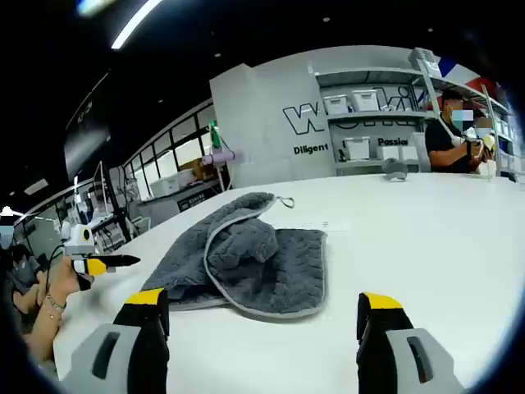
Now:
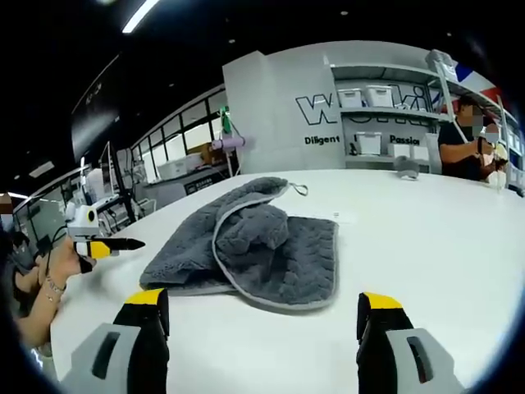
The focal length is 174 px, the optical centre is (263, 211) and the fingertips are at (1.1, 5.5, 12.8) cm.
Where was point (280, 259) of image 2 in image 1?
[269, 271]
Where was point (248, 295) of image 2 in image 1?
[241, 306]
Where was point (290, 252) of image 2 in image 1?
[279, 264]
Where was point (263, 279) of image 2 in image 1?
[255, 291]
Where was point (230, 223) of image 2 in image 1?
[220, 239]
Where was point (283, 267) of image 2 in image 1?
[273, 278]
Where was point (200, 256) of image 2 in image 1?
[194, 272]
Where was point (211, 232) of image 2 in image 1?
[203, 249]
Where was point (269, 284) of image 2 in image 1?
[261, 295]
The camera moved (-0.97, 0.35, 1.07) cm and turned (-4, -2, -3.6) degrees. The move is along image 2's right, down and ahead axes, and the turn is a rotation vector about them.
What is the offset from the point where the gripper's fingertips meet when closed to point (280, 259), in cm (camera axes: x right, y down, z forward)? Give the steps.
Match in image 1: (269, 271)
Lens distortion: small
Corrected for the turn = (269, 271) rotated by (4, 2, 3.6) degrees = (272, 258)
Shift in x = 272 − 280 = -8 px, too small to triangulate
Depth by eye ≈ 22.2 cm
Right of the camera ≈ 2.2 cm
Down from the camera ≈ 6.4 cm
From the fingertips = (right, down, depth) − fingertips = (2.2, 6.4, 22.2) − (1.1, 5.5, 12.8) = (1.1, 0.9, 9.4) cm
Between the fingers? no
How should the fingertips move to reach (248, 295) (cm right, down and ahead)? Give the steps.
Match in image 1: (241, 306)
Lens distortion: too large to triangulate
Depth by eye ≈ 18.3 cm
Right of the camera ≈ -1.6 cm
Down from the camera ≈ 9.7 cm
From the fingertips = (right, down, depth) − fingertips = (-1.6, 9.7, 18.3) − (1.1, 5.5, 12.8) = (-2.7, 4.2, 5.5) cm
Between the fingers? no
